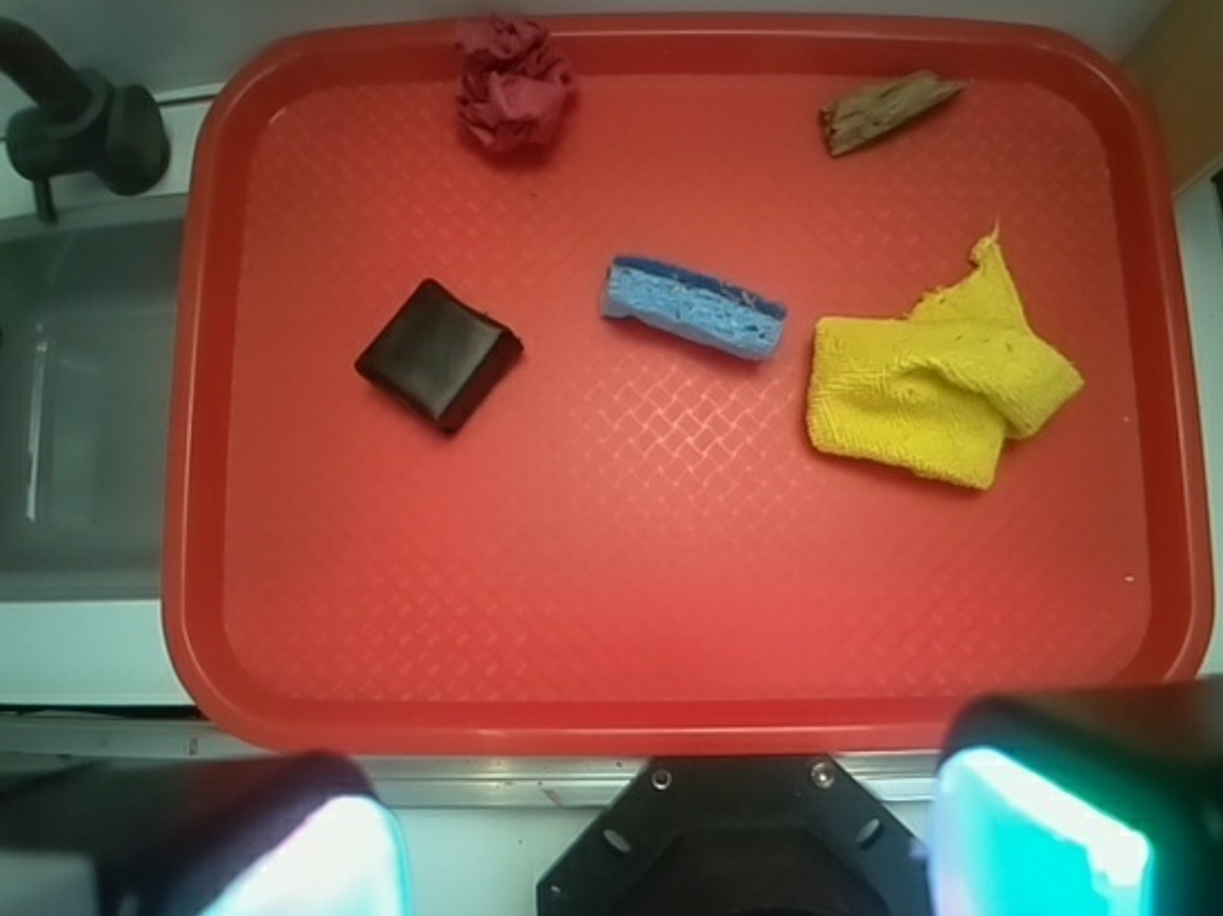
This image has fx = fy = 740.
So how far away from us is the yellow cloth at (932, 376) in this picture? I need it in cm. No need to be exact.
I'd estimate 28 centimeters.
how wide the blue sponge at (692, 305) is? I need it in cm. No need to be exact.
3 centimeters
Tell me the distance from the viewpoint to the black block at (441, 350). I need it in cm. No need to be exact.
28 centimeters, roughly.
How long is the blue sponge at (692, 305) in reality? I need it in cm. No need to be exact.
Around 7 centimeters long.
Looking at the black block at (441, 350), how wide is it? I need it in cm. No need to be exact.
Somewhere near 5 centimeters.
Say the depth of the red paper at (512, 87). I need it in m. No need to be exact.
It's about 0.29 meters away.
